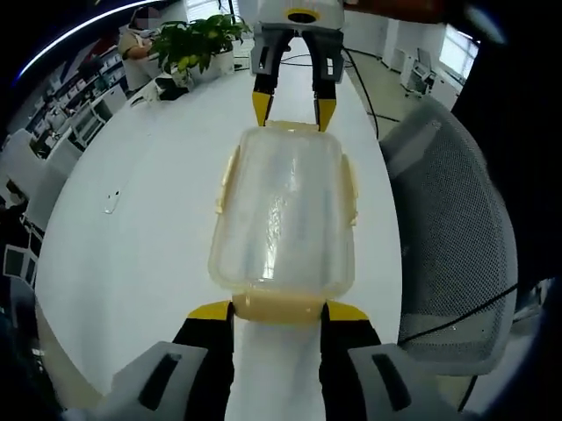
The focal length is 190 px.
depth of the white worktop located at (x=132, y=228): 10.8 inches
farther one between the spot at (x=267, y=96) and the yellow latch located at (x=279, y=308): the spot at (x=267, y=96)
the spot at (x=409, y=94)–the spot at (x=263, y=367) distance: 159.3 inches
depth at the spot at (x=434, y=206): 8.9 inches
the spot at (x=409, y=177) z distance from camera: 11.6 inches
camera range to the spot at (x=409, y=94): 87.8 inches
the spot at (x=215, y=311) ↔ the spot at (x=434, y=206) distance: 12.9 inches
